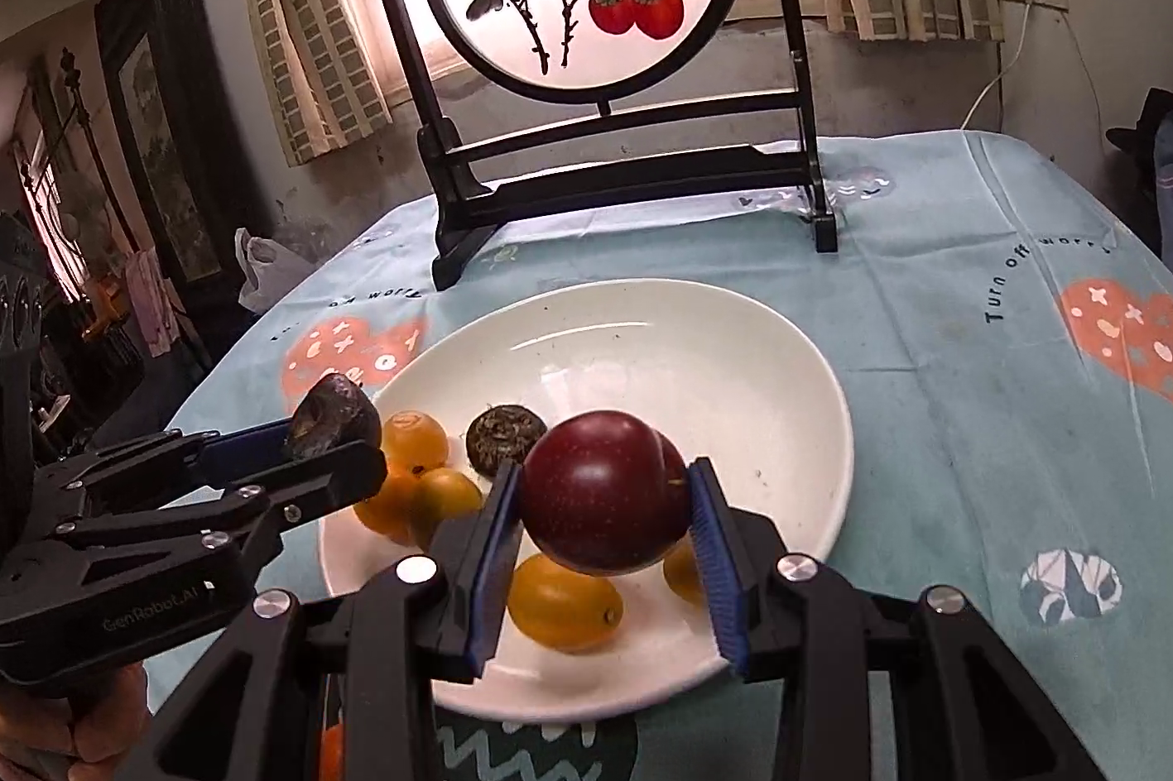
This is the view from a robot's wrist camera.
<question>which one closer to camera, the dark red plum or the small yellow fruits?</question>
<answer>The dark red plum is in front.</answer>
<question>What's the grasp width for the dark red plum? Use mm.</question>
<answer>39 millimeters</answer>
